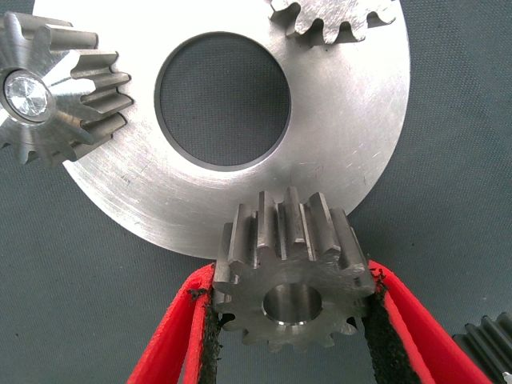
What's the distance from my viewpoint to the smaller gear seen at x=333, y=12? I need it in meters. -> The camera is 0.077 m from the smaller gear seen at x=333, y=12.
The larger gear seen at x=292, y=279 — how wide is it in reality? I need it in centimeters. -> 3.8 cm
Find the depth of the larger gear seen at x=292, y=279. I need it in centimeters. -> The depth is 7.6 cm.
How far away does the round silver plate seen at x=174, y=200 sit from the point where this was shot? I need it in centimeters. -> Around 12.8 cm.
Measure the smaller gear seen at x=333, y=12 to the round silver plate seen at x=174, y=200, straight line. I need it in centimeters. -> About 9.0 cm, straight-line.
